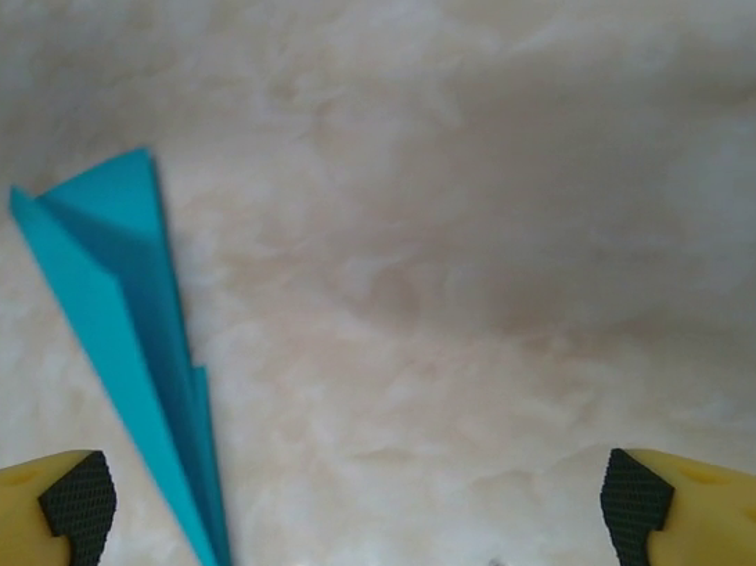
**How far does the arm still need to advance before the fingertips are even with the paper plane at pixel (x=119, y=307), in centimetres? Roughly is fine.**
Roughly 13 centimetres.

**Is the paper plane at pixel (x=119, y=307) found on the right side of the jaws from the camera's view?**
No.

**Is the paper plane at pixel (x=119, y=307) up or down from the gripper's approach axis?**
Down.

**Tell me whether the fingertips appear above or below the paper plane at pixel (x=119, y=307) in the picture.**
Below.

